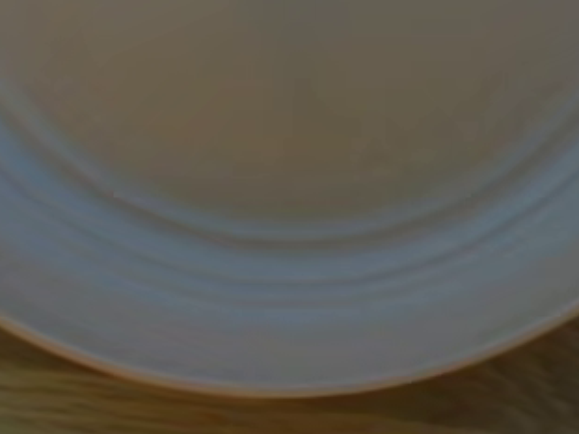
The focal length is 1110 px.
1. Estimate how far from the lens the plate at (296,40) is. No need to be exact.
0.21 meters.
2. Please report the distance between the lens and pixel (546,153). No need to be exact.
0.21 meters.
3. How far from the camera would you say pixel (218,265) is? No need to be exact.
0.21 meters.
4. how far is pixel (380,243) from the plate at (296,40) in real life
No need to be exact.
0.04 meters.
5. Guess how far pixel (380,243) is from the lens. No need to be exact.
0.21 meters.
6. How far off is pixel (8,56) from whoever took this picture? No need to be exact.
0.22 meters.
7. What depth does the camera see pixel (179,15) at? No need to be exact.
0.22 meters.
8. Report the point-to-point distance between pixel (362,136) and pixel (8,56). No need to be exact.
0.07 meters.
